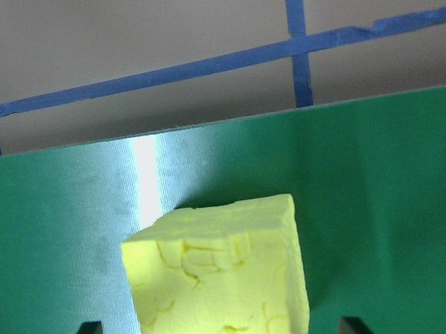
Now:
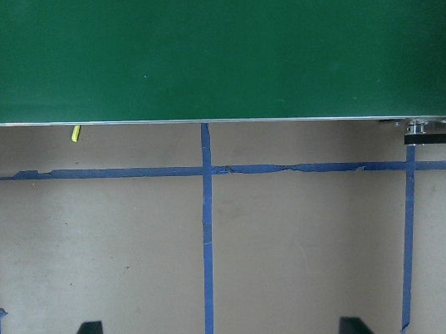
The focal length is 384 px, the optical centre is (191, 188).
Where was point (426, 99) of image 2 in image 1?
out of view
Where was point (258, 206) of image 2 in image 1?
out of view
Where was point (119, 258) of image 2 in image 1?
out of view
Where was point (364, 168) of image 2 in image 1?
out of view
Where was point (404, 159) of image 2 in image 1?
out of view
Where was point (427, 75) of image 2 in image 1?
out of view
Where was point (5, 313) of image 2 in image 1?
out of view
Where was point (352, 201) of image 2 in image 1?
out of view
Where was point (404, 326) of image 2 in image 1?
out of view
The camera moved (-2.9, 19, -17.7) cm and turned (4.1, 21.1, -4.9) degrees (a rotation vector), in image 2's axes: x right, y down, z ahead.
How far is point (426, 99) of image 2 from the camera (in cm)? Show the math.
Match in image 1: out of view, so can't triangulate
Depth by eye ~ 37.3 cm
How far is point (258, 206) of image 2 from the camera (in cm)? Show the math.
Match in image 1: out of view, so can't triangulate
Depth by eye ~ 45.1 cm
